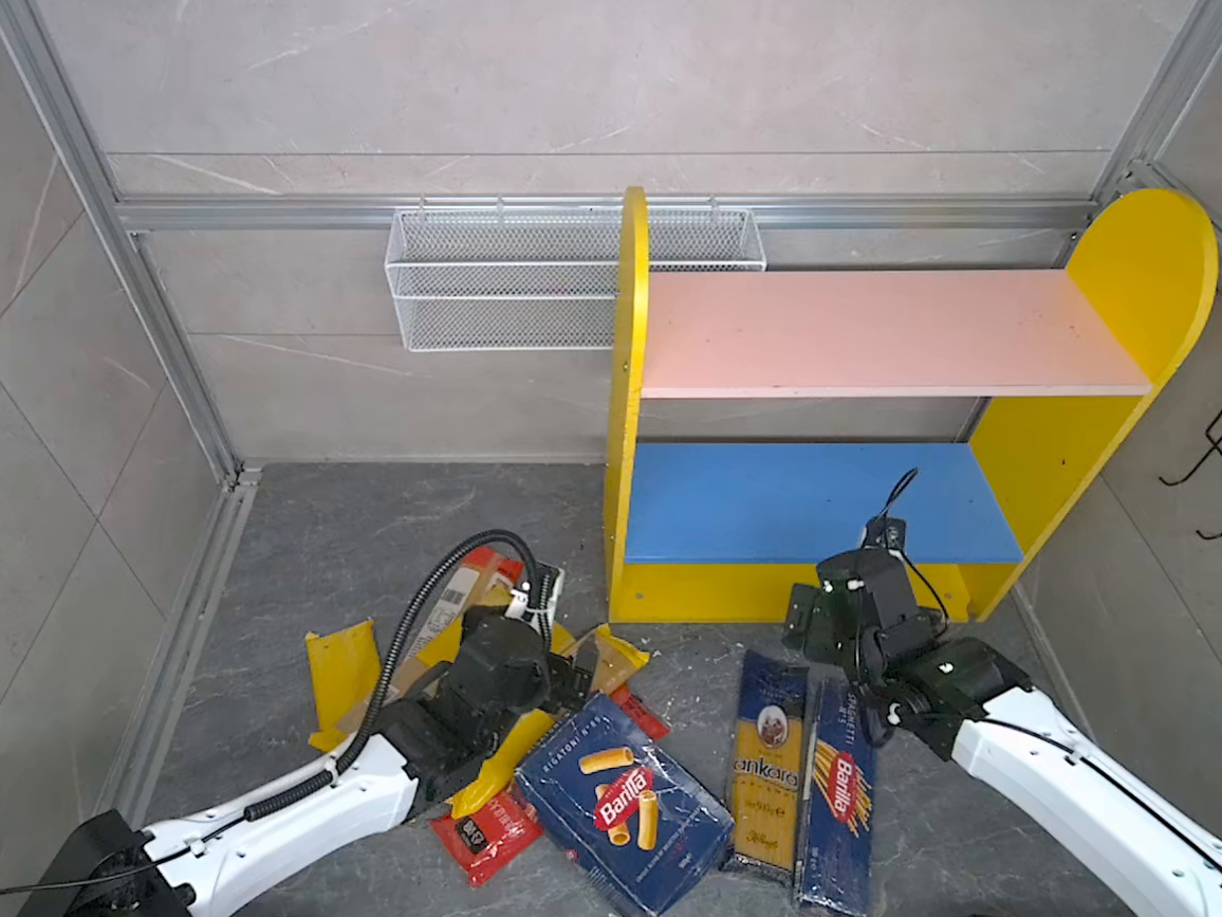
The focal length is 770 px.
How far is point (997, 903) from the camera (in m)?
0.82
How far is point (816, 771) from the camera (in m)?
0.88
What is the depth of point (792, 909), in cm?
81.7
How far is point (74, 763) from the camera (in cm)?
89.3
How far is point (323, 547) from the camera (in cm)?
112.8
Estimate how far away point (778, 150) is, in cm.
89.4
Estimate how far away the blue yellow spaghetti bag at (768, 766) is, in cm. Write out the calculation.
Endpoints: (764, 876), (771, 655)
Real span ≈ 26.7 cm
Span in pixels = √((771 - 764)² + (876 - 655)²) = 221 px
Distance = focal length × real span / span in pixels = 770 × 26.7 / 221 = 93.0 cm
